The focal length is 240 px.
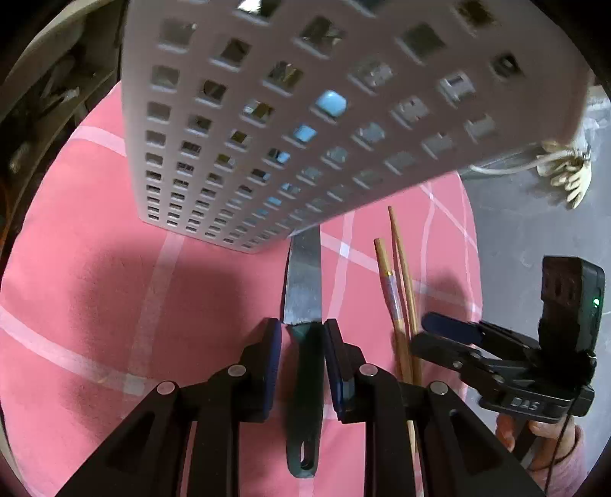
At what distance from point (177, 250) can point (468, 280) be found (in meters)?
0.290

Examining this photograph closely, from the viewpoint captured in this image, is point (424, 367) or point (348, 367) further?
point (424, 367)

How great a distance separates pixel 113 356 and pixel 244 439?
0.068 metres

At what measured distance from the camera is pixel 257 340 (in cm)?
10.2

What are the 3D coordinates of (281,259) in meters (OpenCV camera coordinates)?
(-0.010, -0.003, 0.114)

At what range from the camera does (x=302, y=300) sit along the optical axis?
11.3 cm

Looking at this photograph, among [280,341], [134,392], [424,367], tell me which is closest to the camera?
[134,392]

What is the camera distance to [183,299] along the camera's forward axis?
0.086 meters

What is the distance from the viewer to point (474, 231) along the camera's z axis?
0.268m

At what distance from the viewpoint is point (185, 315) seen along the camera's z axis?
85 millimetres

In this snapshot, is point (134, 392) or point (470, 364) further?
point (470, 364)

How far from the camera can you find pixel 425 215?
197mm

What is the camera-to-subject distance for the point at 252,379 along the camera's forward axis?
73mm

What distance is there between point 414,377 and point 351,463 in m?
0.083

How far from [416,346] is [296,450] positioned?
0.351 feet

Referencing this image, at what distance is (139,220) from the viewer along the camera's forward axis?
0.255 ft

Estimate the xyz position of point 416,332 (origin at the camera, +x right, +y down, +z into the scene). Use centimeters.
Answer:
(8.8, 5.1, 16.0)

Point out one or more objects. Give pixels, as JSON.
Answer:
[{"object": "perforated utensil holder", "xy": [306, 115]}, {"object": "pink checked cloth", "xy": [96, 306]}]
